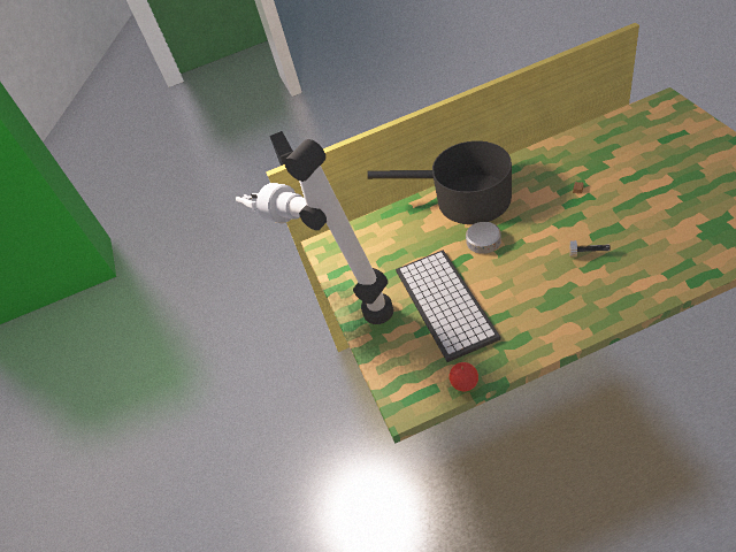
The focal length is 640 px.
**Question:** How far is the keyboard seen at [447, 306] from me, looking through this camera? A rough figure will do.
**Answer:** Approx. 5 feet.

**Question:** How far is the can seen at [483, 237] from me, looking through this camera? A rough figure will do.
**Answer:** Approx. 5 feet.

**Question:** How far is the pot seen at [466, 176] from me, looking through this camera? A rough figure will do.
**Answer:** Approx. 6 feet.

